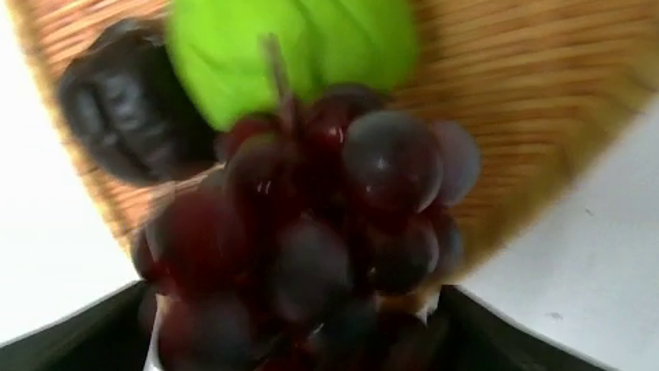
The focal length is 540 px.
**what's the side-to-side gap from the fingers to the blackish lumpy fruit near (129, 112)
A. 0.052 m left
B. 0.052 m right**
A

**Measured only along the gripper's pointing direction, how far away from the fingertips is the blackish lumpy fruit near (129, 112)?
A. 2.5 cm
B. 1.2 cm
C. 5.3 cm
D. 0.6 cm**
C

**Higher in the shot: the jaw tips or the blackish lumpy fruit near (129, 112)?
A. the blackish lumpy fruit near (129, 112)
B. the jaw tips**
A

